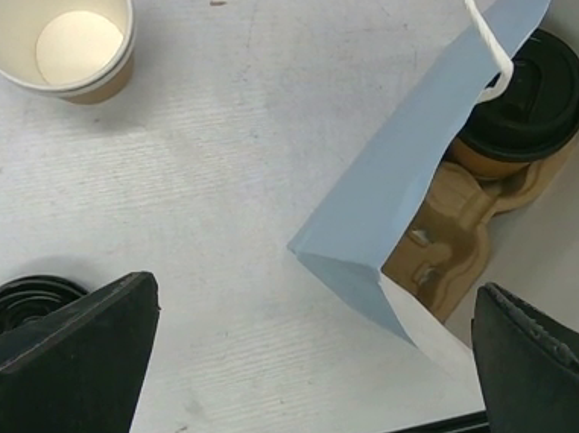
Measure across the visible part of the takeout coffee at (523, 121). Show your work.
True size ≈ 10.3 cm
Opposite edges: (480, 178), (576, 55)
Size in the image = sqrt((576 - 480)^2 + (178 - 55)^2) = 156 px
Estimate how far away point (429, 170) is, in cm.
19.8
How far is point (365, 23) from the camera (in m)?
0.469
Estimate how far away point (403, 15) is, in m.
0.475
